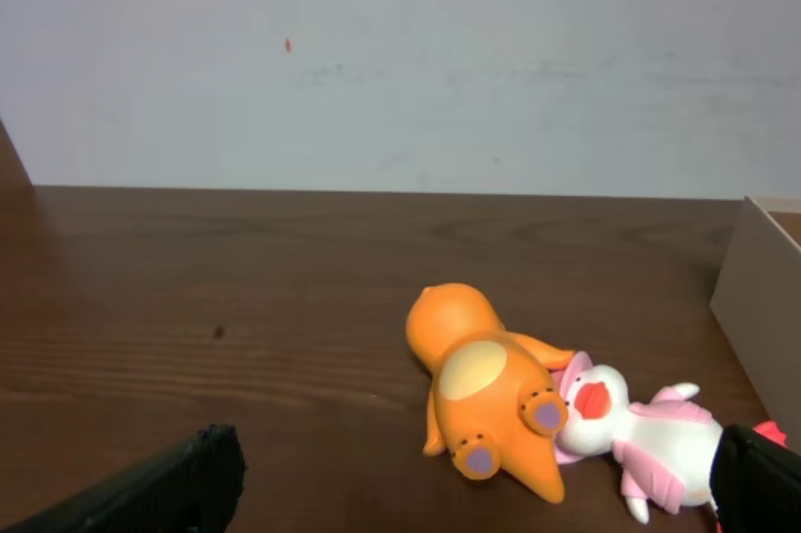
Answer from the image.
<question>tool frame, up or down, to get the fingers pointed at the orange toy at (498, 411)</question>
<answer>down</answer>
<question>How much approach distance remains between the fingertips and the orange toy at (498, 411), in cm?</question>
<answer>12.0 cm</answer>
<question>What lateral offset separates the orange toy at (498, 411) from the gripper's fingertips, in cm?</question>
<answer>right 1.4 cm</answer>
